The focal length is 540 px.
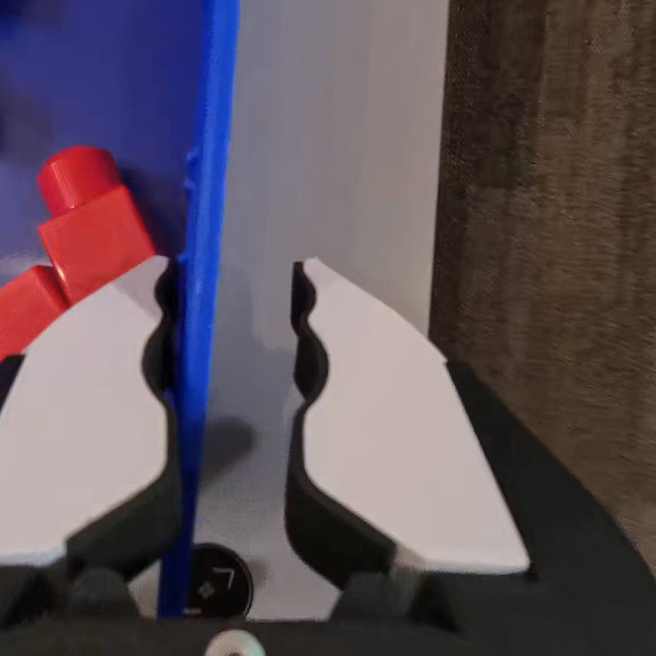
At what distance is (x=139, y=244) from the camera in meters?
0.156

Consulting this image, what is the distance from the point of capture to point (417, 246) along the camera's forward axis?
203 millimetres

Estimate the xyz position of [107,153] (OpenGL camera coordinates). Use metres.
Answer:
(-0.074, 0.058, -0.163)

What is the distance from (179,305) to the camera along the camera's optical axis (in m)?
0.117

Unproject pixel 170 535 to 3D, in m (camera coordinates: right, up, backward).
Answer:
(-0.023, -0.029, -0.076)

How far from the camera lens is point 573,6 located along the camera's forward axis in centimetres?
90.3

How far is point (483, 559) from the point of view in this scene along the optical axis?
70 millimetres

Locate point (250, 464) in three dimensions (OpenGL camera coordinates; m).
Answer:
(-0.031, -0.050, -0.200)

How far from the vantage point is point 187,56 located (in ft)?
0.604

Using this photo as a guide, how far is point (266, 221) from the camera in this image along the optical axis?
0.195m

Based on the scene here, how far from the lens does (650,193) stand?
0.942 metres

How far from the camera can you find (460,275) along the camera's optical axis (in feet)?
2.986
